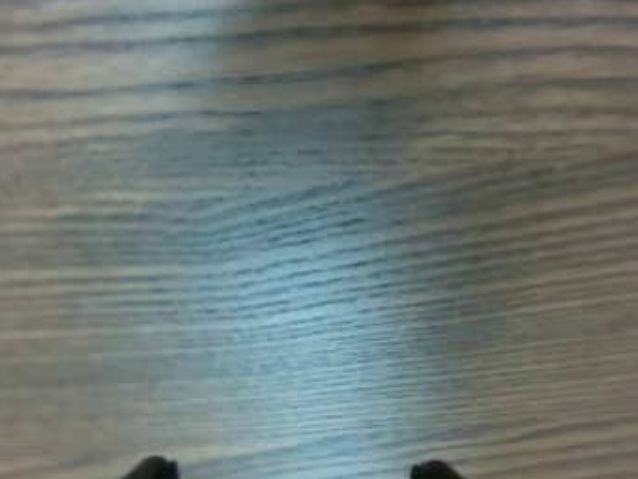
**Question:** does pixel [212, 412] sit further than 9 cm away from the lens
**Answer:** yep

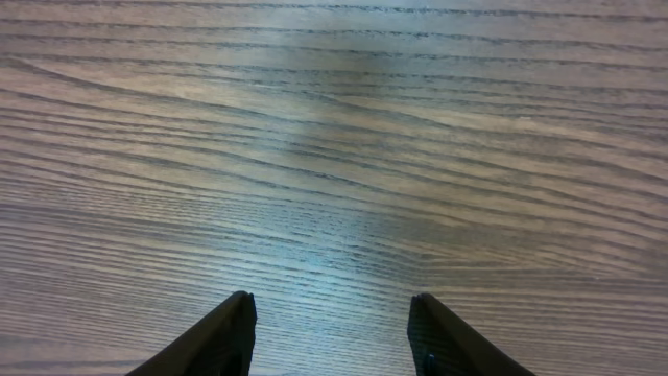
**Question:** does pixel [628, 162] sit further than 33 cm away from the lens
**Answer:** nope

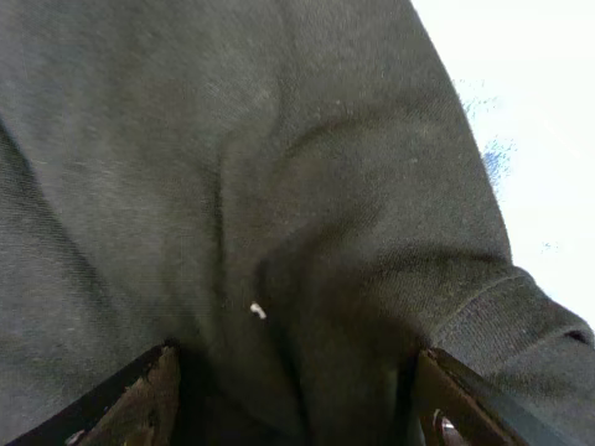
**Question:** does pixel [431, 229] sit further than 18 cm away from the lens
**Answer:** nope

